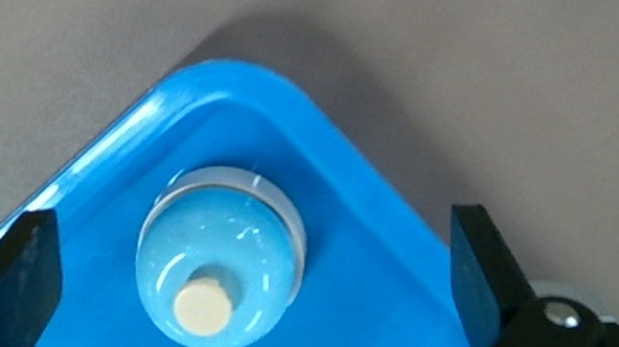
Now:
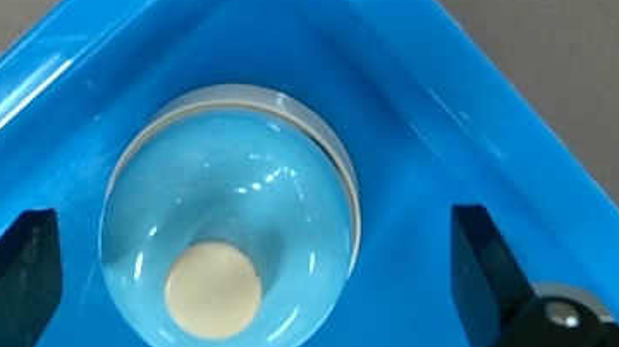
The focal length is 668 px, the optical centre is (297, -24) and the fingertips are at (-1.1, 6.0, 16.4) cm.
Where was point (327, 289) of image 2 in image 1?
[278, 300]
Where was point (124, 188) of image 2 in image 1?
[150, 238]
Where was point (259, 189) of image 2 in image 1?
[234, 241]
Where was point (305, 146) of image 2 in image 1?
[265, 214]
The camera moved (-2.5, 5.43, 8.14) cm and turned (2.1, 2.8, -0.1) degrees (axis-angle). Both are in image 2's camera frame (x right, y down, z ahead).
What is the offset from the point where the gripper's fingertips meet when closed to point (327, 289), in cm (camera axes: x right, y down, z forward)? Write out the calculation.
In image 1: (278, 300)
Lens distortion: small
Corrected for the turn = (278, 300) rotated by (-2.1, -2.8, 0.1) degrees = (244, 332)
Shift in x = 244 - 327 = -83 px
Pixels from centre = 244 - 297 = -53 px
Depth = (focal length · move right - pixels from centre · move ahead) / shift = (668 · (-2.5) - (-53) · 8.14) / (-83) = (-1670 - (-431.42)) / (-83) = -1238.58 / (-83) = 14.9 cm
Right of the camera = (x - centre x) · depth / focal length = (327 - 297) · 14.9 / 668 = 0.7 cm
Down from the camera = (y - centre y) · depth / focal length = (289 - (-24)) · 14.9 / 668 = 7.0 cm
From the fingertips = (right, down, depth) - fingertips = (0.7, 7.0, 14.9) - (-1.1, 6.0, 16.4) = (1.8, 1.0, -1.5) cm
Between the fingers? yes
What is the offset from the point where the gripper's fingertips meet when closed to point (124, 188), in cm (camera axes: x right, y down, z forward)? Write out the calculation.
In image 1: (150, 238)
Lens distortion: small
Corrected for the turn = (150, 238) rotated by (-2.1, -2.8, 0.1) degrees = (112, 270)
Shift in y = 270 - 188 = 82 px
Pixels from centre = 270 - (-24) = 294 px
Depth = (focal length · move down - pixels from centre · move ahead) / shift = (668 · 5.43 - 294 · 8.14) / 82 = (3627.24 - 2393.16) / 82 = 1234.08 / 82 = 15.0 cm
Right of the camera = (x - centre x) · depth / focal length = (124 - 297) · 15.0 / 668 = -3.9 cm
Down from the camera = (y - centre y) · depth / focal length = (188 - (-24)) · 15.0 / 668 = 4.8 cm
From the fingertips = (right, down, depth) - fingertips = (-3.9, 4.8, 15.0) - (-1.1, 6.0, 16.4) = (-2.8, -1.2, -1.4) cm
Between the fingers? maybe
